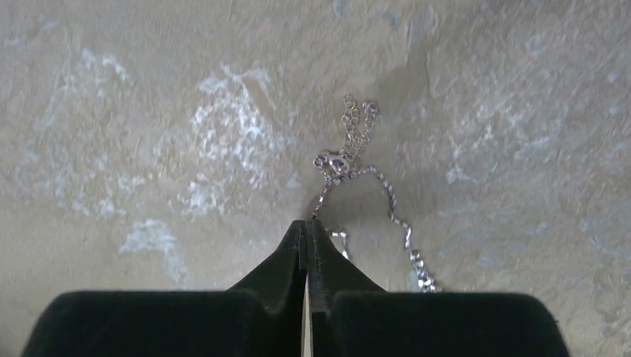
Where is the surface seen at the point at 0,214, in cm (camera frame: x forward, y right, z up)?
(17.6, -15.7, -1.8)

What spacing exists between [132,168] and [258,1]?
0.287 feet

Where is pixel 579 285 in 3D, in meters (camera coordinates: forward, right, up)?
(0.149, 0.109, -0.044)

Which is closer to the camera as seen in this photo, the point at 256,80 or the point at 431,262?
the point at 256,80

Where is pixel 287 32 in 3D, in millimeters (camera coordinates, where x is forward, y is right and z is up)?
(125, -9, 50)

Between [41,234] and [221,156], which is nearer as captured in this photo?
[221,156]

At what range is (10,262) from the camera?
7.45 inches

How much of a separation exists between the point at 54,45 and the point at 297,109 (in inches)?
3.82

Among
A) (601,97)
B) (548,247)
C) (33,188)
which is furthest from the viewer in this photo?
(33,188)

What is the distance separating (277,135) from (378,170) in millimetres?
41

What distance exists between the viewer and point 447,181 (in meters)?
0.138

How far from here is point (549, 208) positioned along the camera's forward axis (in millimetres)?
137

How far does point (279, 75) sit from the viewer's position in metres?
0.131

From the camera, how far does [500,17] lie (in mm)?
115

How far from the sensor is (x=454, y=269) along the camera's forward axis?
15.4cm

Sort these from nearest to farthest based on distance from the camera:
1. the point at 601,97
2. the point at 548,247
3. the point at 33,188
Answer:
1. the point at 601,97
2. the point at 548,247
3. the point at 33,188

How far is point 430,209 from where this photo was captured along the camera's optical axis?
14.4 centimetres

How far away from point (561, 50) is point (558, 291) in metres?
0.097

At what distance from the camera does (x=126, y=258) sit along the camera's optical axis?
17.6 centimetres

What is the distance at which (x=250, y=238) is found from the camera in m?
0.161

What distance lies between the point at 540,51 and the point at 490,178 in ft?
0.147

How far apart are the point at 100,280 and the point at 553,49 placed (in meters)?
0.221

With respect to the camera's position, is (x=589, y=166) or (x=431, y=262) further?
(x=431, y=262)
